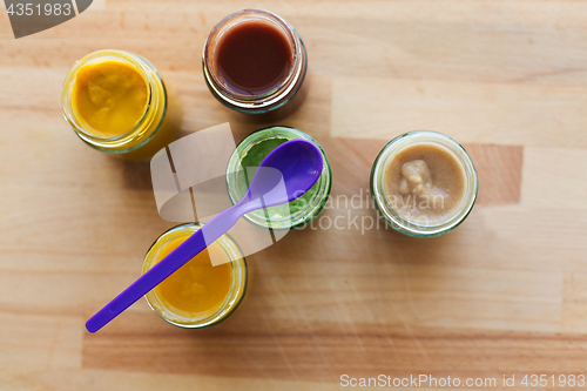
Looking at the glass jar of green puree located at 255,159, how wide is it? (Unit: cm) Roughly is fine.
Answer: 6 centimeters
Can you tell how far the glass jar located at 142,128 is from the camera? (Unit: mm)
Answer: 284 millimeters
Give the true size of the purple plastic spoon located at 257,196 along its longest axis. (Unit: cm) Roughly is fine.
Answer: 15 centimeters
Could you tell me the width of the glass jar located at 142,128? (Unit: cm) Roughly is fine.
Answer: 6 centimeters
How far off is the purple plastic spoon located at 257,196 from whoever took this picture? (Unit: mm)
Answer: 286 millimeters
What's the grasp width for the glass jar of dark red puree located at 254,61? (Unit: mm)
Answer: 54 millimeters
